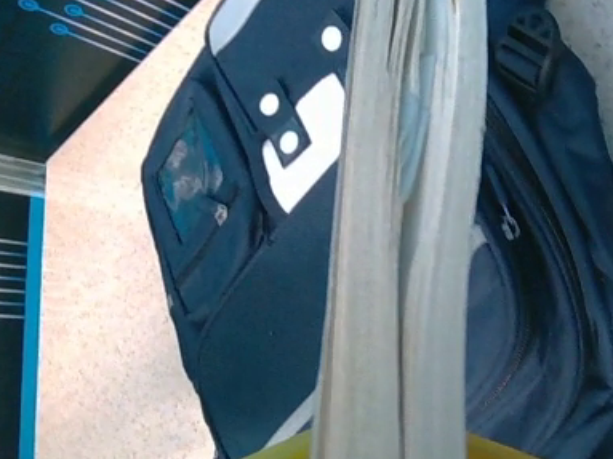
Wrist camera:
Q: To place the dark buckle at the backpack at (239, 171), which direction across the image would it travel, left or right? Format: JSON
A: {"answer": "left"}
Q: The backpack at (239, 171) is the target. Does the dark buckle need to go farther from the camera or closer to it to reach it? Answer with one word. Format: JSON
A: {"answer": "farther"}
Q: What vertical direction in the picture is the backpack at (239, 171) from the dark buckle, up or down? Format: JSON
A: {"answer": "down"}
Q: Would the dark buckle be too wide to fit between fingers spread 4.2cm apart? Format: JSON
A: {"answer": false}
